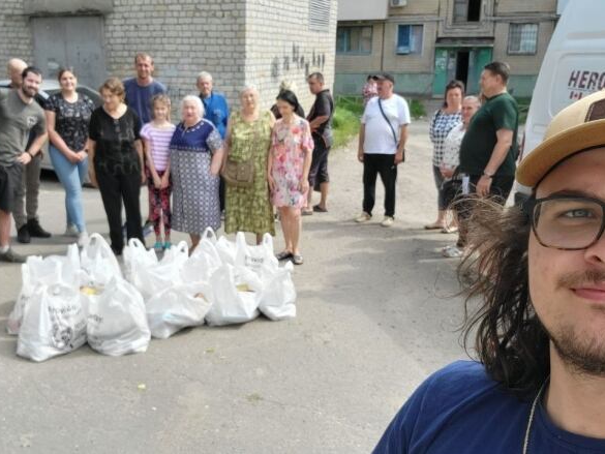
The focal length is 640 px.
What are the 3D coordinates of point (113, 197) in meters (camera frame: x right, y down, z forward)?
(-1.83, -0.29, 6.10)

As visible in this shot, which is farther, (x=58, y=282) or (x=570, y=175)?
(x=58, y=282)

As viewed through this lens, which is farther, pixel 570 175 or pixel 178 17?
pixel 178 17

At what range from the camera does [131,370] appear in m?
4.03

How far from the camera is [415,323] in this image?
4978mm

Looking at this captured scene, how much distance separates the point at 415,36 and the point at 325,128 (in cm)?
2814

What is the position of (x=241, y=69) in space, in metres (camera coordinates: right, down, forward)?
(-1.06, -2.71, 10.98)

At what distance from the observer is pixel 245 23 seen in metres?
10.8

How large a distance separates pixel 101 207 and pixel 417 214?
165 inches

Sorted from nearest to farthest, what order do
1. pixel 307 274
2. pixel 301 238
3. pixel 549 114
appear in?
pixel 549 114, pixel 307 274, pixel 301 238

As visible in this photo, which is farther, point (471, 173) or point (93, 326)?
point (471, 173)

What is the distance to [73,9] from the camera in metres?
11.8

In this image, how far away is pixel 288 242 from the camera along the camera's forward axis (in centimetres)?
631

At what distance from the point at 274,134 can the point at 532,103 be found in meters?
2.27

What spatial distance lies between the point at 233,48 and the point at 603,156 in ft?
34.2

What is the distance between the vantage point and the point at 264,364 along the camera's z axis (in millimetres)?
4185

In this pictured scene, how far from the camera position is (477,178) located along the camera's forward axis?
20.1 ft

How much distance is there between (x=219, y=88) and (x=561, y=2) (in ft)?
78.7

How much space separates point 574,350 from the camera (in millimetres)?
1081

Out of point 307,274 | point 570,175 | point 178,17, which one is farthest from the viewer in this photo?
point 178,17

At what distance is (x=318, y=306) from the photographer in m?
5.21

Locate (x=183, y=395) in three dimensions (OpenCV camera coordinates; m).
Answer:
(-0.71, 1.00, 3.78)

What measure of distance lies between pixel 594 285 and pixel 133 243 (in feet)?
14.2
